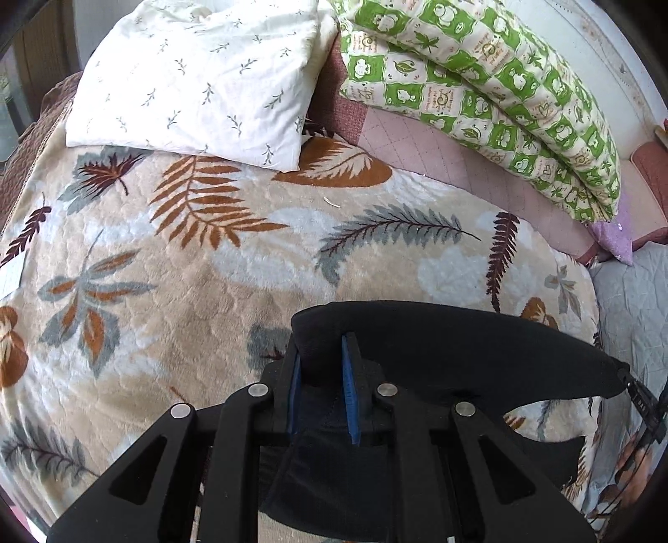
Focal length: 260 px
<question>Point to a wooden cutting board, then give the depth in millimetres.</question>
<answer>I can't answer that: there isn't a wooden cutting board in the photo.</answer>
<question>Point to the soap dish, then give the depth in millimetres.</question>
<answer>I can't see the soap dish here.</answer>
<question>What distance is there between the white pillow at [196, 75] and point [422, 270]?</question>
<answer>346 mm</answer>
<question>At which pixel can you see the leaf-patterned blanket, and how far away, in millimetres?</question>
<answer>[188, 272], 220 mm</answer>
